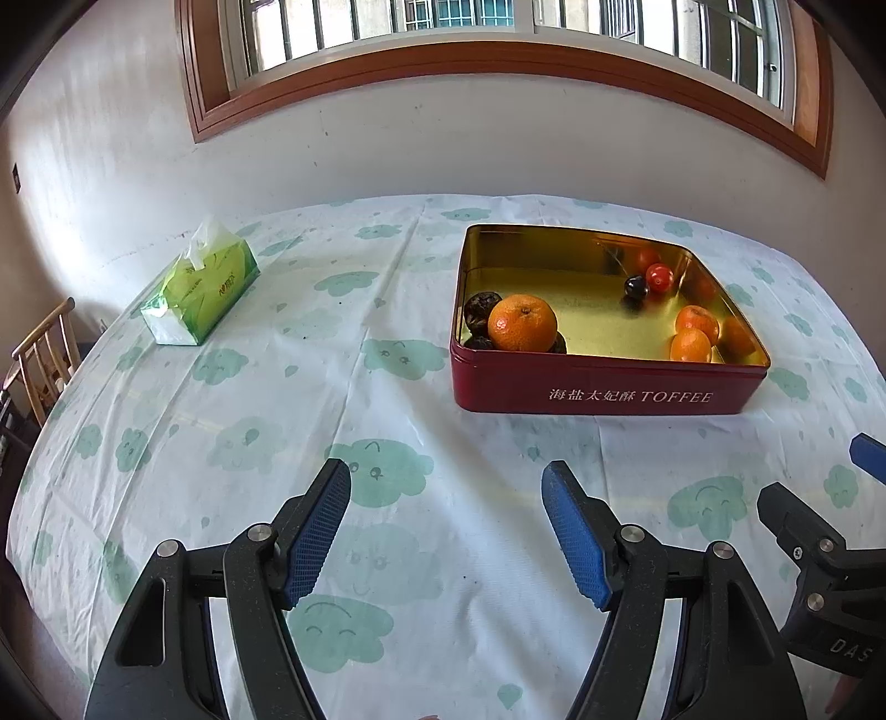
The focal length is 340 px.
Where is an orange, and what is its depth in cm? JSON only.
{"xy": [521, 323], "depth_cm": 19.1}
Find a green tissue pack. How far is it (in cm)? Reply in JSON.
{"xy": [207, 278], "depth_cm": 29.2}
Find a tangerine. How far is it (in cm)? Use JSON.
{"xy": [693, 316], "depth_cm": 22.6}
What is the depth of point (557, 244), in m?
0.302
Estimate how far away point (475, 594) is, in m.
0.142
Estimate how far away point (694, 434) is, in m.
0.188
